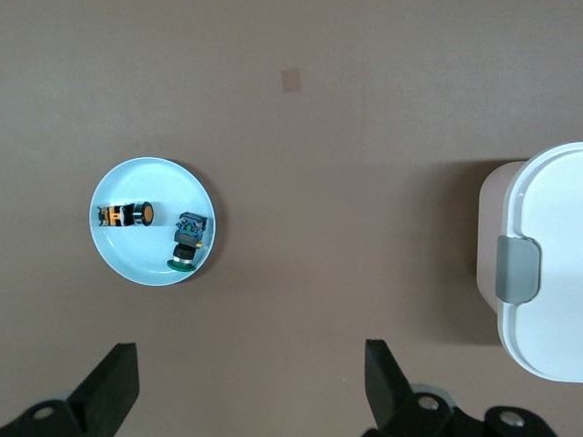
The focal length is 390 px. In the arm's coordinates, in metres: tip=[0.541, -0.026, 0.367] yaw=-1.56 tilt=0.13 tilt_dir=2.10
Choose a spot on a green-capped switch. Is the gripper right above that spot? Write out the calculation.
Green-capped switch: pixel (189, 242)
Spot straight below the gripper: (301, 206)
Gap right in the picture ≈ -0.152 m
Gap up in the picture ≈ -0.044 m
Picture right, in the arm's axes = (cos(yaw), sin(yaw)) = (cos(-1.56), sin(-1.56)) = (0.011, -1.000)
Picture up, in the arm's axes = (-sin(yaw), cos(yaw)) = (1.000, 0.011)
Move = gap right × picture right + gap up × picture up = -0.152 × (0.011, -1.000) + (-0.044) × (1.000, 0.011) = (-0.046, 0.152) m
New position = tip + move = (0.541, -0.026) + (-0.046, 0.152) = (0.495, 0.126) m
Distance to move = √((-0.046)² + 0.152²) = 0.159 m
Lined up (within 0.02 m)? 0.159 ≥ 0.02, so no
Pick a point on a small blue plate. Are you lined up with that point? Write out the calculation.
Small blue plate: pixel (147, 174)
Spot straight below the gripper: (301, 206)
Gap right in the picture ≈ -0.218 m
Gap up in the picture ≈ 0.048 m
Picture right, in the arm's axes = (cos(yaw), sin(yaw)) = (cos(-1.56), sin(-1.56)) = (0.011, -1.000)
Picture up, in the arm's axes = (-sin(yaw), cos(yaw)) = (1.000, 0.011)
Move = gap right × picture right + gap up × picture up = -0.218 × (0.011, -1.000) + 0.048 × (1.000, 0.011) = (0.046, 0.219) m
New position = tip + move = (0.541, -0.026) + (0.046, 0.219) = (0.587, 0.193) m
Distance to move = √(0.046² + 0.219²) = 0.224 m
Lined up (within 0.02 m)? 0.224 ≥ 0.02, so no
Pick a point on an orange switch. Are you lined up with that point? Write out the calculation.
Orange switch: pixel (126, 216)
Spot straight below the gripper: (301, 206)
Gap right in the picture ≈ -0.235 m
Gap up in the picture ≈ -0.005 m
Picture right, in the arm's axes = (cos(yaw), sin(yaw)) = (cos(-1.56), sin(-1.56)) = (0.011, -1.000)
Picture up, in the arm's axes = (-sin(yaw), cos(yaw)) = (1.000, 0.011)
Move = gap right × picture right + gap up × picture up = -0.235 × (0.011, -1.000) + (-0.005) × (1.000, 0.011) = (-0.008, 0.235) m
New position = tip + move = (0.541, -0.026) + (-0.008, 0.235) = (0.533, 0.209) m
Distance to move = √((-0.008)² + 0.235²) = 0.235 m
Lined up (within 0.02 m)? 0.235 ≥ 0.02, so no
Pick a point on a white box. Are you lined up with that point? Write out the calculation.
White box: pixel (553, 257)
Spot straight below the gripper: (301, 206)
Gap right in the picture ≈ 0.248 m
Gap up in the picture ≈ -0.026 m
Picture right, in the arm's axes = (cos(yaw), sin(yaw)) = (cos(-1.56), sin(-1.56)) = (0.011, -1.000)
Picture up, in the arm's axes = (-sin(yaw), cos(yaw)) = (1.000, 0.011)
Move = gap right × picture right + gap up × picture up = 0.248 × (0.011, -1.000) + (-0.026) × (1.000, 0.011) = (-0.023, -0.248) m
New position = tip + move = (0.541, -0.026) + (-0.023, -0.248) = (0.518, -0.274) m
Distance to move = √((-0.023)² + (-0.248)²) = 0.249 m
Lined up (within 0.02 m)? 0.249 ≥ 0.02, so no
